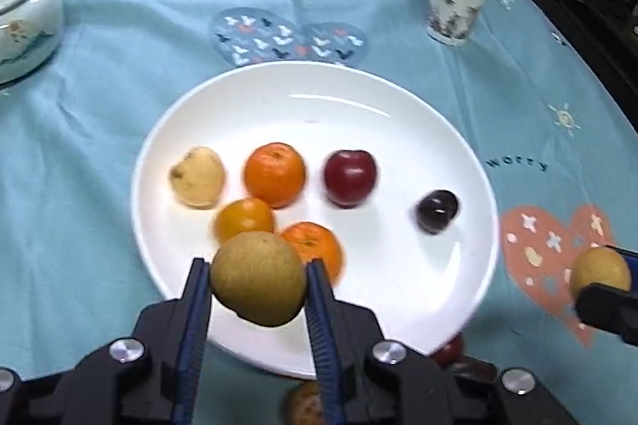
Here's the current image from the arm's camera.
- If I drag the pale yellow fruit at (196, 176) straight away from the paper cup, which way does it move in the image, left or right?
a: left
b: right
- a
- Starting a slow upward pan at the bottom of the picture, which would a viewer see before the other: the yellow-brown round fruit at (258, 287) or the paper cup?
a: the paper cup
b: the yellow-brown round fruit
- b
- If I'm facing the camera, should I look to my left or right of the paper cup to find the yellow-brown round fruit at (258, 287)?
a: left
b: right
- b
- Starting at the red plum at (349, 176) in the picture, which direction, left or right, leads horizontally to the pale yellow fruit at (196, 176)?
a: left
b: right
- a
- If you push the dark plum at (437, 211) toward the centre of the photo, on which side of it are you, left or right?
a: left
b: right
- b
